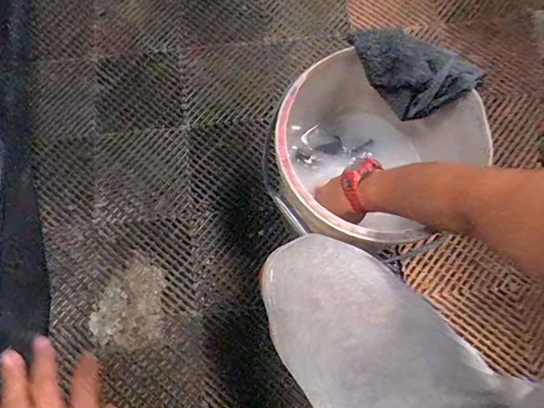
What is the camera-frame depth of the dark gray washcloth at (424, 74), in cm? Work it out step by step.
Edges: (369, 28), (421, 118)
True span parallel to the image plane ≈ 16.0 cm
Span in pixels = √((421 − 369)² + (118 − 28)²) = 104 px
Focal length ≈ 440 px
Depth = focal length × true span ÷ span in pixels = 440 × 16.0 ÷ 104 = 67.7 cm
